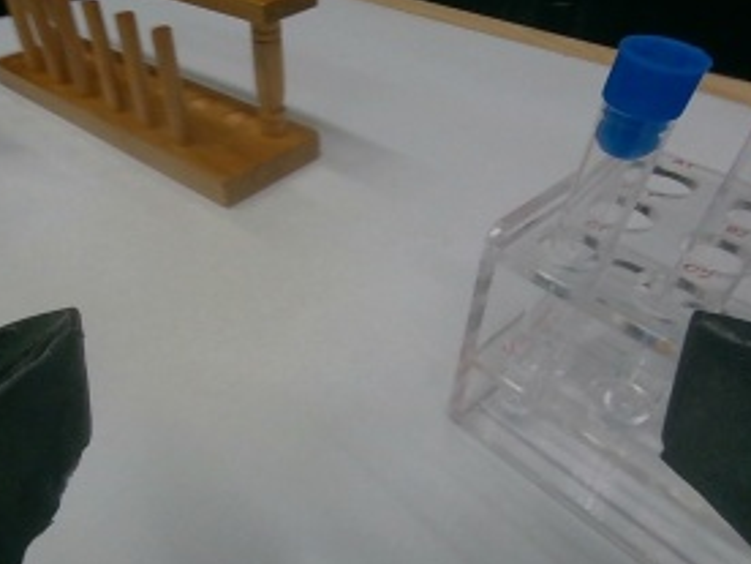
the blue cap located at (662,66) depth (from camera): 10.6 cm
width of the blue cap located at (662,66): 1.5 cm
